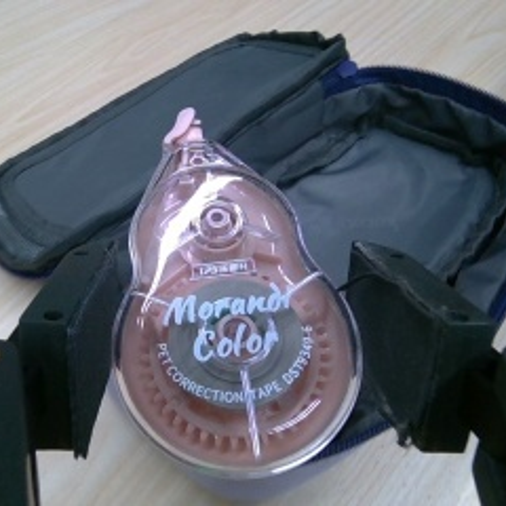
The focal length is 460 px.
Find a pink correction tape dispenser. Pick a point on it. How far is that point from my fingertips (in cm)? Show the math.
Where the fingertips would meet: pixel (235, 283), depth: about 11.4 cm
Pink correction tape dispenser: pixel (237, 353), depth: about 8.1 cm
Forward = object depth - fingertip depth = 8.1 - 11.4 = -3.3 cm
Right of the fingertips: about -0.2 cm
Down from the fingertips: about 1.0 cm
Distance = sqrt(forward^2 + right^2 + down^2) = sqrt((-3.3)^2 + (-0.2)^2 + 1.0^2) = 3.5 cm
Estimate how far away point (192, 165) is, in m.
0.117
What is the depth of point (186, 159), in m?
0.119
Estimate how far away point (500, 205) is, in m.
0.220
